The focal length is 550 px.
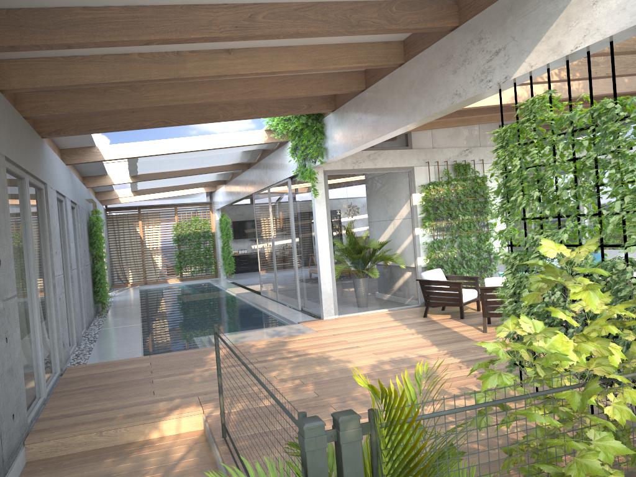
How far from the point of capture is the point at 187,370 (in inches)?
266

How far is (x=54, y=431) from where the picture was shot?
16.0 feet

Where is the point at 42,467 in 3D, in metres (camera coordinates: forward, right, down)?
(4.52, -2.26, 1.88)

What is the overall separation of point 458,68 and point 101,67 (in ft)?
11.2

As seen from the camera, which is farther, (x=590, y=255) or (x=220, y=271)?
(x=220, y=271)

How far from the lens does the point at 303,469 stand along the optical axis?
6.50 feet

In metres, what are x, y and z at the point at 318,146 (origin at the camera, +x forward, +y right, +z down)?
(8.89, 0.02, -1.48)

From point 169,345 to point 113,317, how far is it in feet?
13.4

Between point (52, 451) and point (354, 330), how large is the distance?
474cm

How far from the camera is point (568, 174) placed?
4.01 meters

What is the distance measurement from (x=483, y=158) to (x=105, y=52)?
25.3ft

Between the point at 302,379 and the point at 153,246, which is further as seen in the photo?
the point at 153,246

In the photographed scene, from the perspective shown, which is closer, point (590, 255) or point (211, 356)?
point (590, 255)

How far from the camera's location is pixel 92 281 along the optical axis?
12.9 metres

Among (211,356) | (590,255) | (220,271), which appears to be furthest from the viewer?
(220,271)

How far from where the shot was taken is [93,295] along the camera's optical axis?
12.7 m

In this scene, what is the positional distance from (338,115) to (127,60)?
3.68 m

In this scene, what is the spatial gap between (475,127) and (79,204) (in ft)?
26.7

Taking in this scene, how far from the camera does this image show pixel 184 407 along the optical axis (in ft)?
17.4

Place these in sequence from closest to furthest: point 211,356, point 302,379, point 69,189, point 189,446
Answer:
point 189,446, point 302,379, point 211,356, point 69,189

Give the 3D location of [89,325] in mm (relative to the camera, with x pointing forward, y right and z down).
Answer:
(11240, -4658, 1781)

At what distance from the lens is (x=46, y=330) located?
263 inches

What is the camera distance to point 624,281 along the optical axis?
3.71 meters
